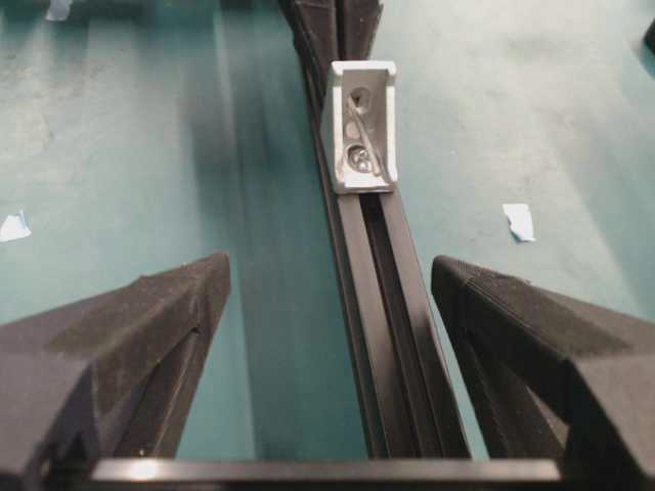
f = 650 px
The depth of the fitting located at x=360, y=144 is 20.3 cm.
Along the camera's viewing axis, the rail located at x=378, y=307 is 17.3 cm out.
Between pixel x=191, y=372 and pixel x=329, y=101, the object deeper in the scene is pixel x=329, y=101.
